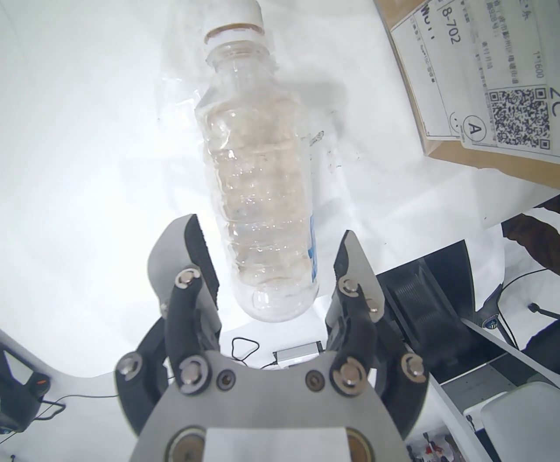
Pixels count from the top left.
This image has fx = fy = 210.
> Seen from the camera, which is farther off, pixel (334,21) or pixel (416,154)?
pixel (416,154)
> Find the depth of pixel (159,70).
129 millimetres
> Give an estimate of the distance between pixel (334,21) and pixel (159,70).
118 millimetres
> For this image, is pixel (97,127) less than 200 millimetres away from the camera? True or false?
true
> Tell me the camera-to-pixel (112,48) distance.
119 millimetres
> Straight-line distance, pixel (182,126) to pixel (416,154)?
176 millimetres
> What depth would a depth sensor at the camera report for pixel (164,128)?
143 millimetres
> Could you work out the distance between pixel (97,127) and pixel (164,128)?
47 millimetres
